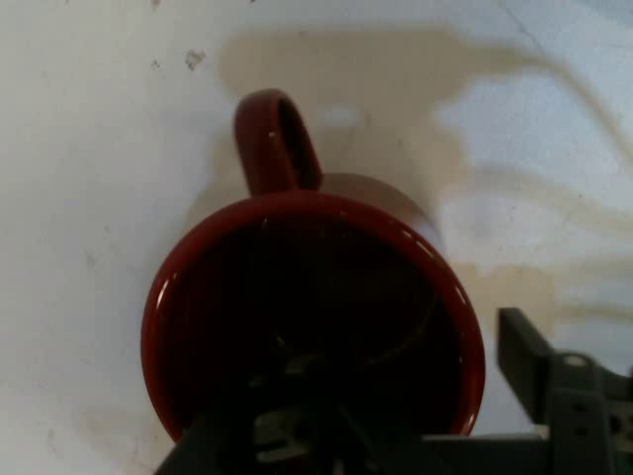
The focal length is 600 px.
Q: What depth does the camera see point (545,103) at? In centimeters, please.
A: Roughly 22.9 centimeters from the viewpoint.
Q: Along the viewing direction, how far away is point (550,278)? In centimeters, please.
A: Somewhere near 24.3 centimeters.
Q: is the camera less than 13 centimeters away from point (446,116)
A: no
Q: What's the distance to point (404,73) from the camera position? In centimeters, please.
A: The depth is 23.5 centimeters.
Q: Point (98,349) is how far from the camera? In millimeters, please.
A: About 287 millimeters from the camera.
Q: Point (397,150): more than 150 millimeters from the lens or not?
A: yes
